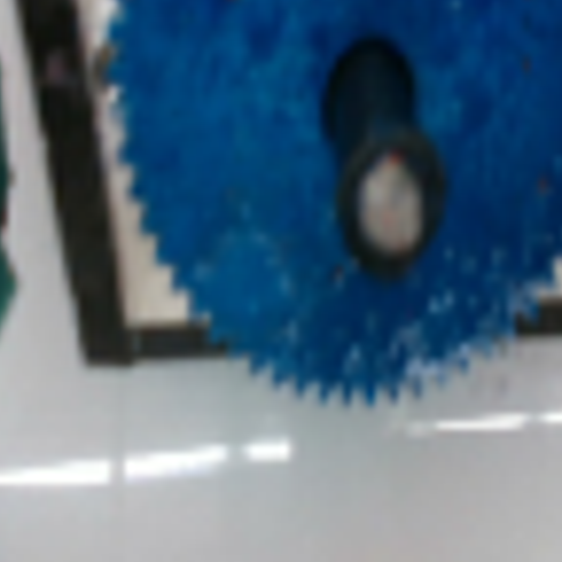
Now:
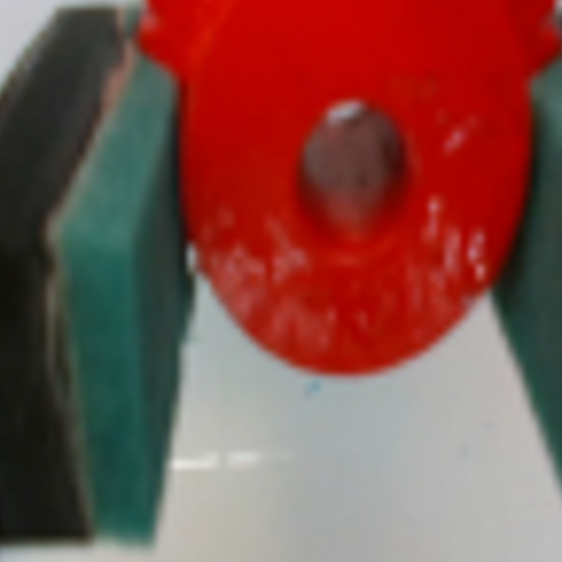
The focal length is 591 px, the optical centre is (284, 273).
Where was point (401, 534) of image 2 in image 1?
[393, 484]
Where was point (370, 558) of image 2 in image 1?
[358, 508]
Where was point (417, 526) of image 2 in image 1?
[411, 476]
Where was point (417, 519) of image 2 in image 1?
[411, 467]
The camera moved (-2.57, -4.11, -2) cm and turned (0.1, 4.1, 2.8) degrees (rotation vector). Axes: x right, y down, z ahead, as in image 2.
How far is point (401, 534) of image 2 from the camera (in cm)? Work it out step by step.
Match in image 1: (393, 484)
Lens distortion: too large to triangulate
Depth ≈ 30.9 cm
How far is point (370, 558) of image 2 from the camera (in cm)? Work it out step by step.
Match in image 1: (358, 508)
Lens distortion: too large to triangulate
Depth ≈ 31.2 cm
